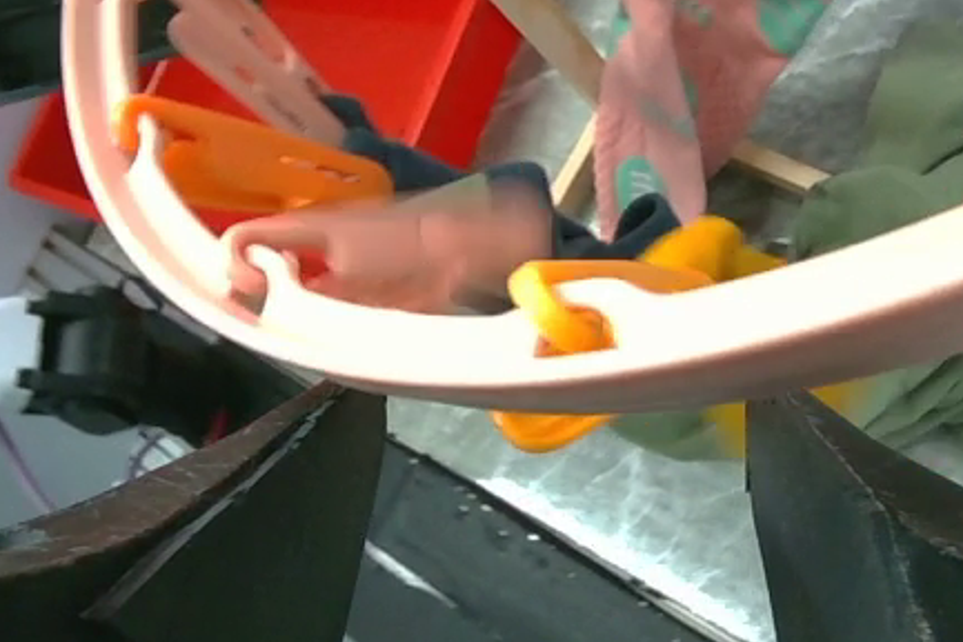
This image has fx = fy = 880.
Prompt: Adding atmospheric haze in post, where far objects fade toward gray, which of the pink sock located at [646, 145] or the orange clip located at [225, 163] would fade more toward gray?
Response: the pink sock

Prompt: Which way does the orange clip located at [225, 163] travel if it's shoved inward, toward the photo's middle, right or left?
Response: right

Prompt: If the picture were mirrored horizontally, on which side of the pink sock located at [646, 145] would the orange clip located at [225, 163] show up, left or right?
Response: right

